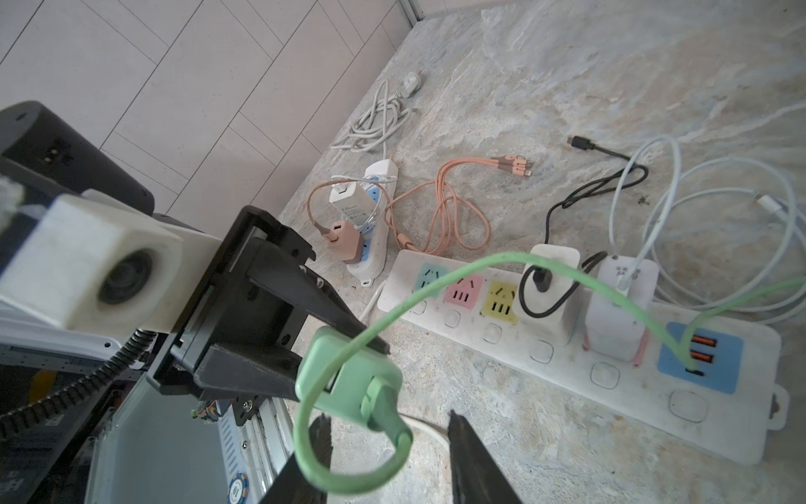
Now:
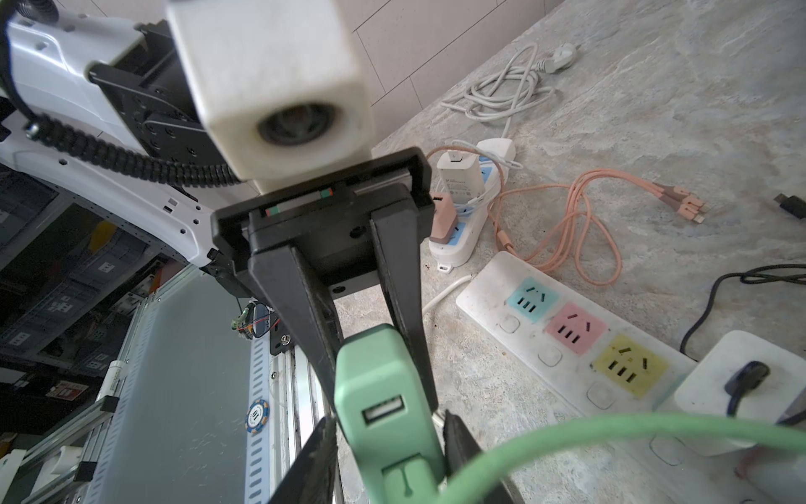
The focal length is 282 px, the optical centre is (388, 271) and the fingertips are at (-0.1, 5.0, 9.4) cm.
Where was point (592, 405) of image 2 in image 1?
[488, 344]
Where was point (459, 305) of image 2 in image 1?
[381, 308]
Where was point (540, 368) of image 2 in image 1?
[448, 332]
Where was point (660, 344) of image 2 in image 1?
[519, 276]
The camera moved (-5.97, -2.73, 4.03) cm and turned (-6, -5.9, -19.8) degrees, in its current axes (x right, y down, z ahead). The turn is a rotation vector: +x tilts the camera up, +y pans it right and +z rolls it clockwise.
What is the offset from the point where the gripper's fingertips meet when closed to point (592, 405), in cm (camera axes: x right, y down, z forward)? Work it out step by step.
In image 1: (488, 344)
Lens distortion: small
Without the rotation = (488, 344) rotated by (6, 5.9, 19.8) degrees = (492, 350)
Shift in x = 492 - 592 = -100 px
Pixels from centre = 492 - 388 = 104 px
Depth = (focal length * move right - pixels from centre * move ahead) / shift = (282 * (-5.97) - 104 * 4.03) / (-100) = (-1683.54 - 419.12) / (-100) = -2102.66 / (-100) = 21.0 cm
Right of the camera: about 15.3 cm
Down from the camera: about 9.3 cm
Offset = (right, down, depth) - fingertips = (15.3, 9.3, 21.0) - (-0.1, 5.0, 9.4) = (15.4, 4.3, 11.6) cm
Between the fingers? no
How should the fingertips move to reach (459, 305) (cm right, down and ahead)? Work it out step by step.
In image 1: (381, 308)
Lens distortion: small
Without the rotation = (381, 308) rotated by (6, 5.9, 19.8) degrees = (402, 279)
Shift in x = 402 - 459 = -57 px
Pixels from centre = 402 - 388 = 14 px
Depth = (focal length * move right - pixels from centre * move ahead) / shift = (282 * (-5.97) - 14 * 4.03) / (-57) = (-1683.54 - 56.42) / (-57) = -1739.96 / (-57) = 30.5 cm
Right of the camera: about 7.7 cm
Down from the camera: about 3.5 cm
Offset = (right, down, depth) - fingertips = (7.7, 3.5, 30.5) - (-0.1, 5.0, 9.4) = (7.8, -1.5, 21.1) cm
Between the fingers? no
